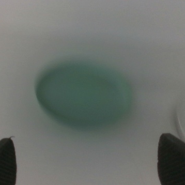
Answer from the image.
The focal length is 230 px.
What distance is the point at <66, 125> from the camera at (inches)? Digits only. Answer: 16.9
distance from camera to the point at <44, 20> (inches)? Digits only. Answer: 22.4
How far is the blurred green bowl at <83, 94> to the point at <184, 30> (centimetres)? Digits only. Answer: 32.1
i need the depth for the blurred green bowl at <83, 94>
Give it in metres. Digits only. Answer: 0.495
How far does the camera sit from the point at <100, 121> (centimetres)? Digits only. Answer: 45.0
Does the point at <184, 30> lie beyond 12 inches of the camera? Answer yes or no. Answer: yes
